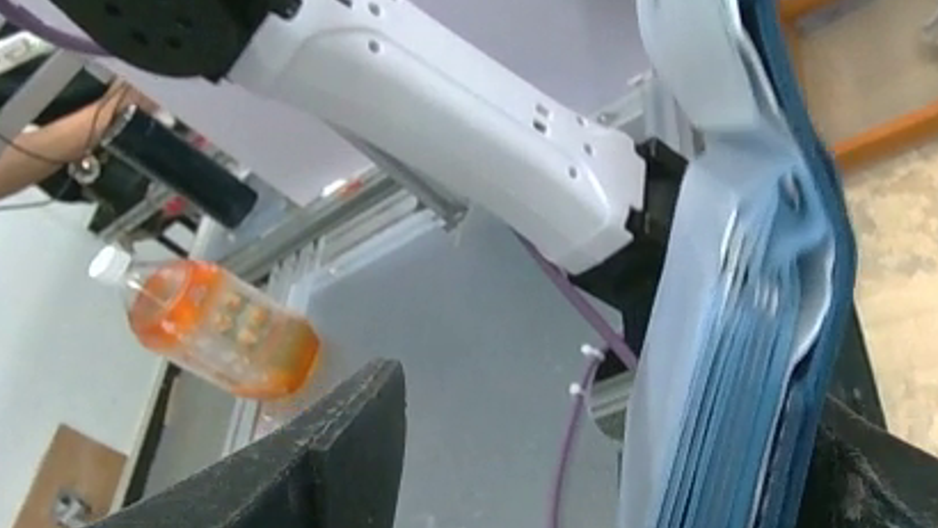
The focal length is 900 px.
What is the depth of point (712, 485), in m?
0.090
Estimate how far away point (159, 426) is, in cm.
289.9
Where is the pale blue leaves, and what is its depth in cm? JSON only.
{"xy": [742, 401], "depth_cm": 8.9}
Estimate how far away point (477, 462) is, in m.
0.649
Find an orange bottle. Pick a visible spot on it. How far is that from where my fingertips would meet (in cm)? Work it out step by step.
Where the fingertips would meet: at (568, 368), depth ≈ 15.0 cm
Orange bottle: at (220, 332), depth ≈ 78.0 cm
Ahead = object depth − fingertip depth = 78.0 − 15.0 = 63.0 cm
Right of the fingertips ≈ -30.8 cm
Down from the fingertips ≈ 3.7 cm
Straight-line distance = √(ahead² + right² + down²) = √(63.0² + (-30.8)² + 3.7²) = 70.2 cm
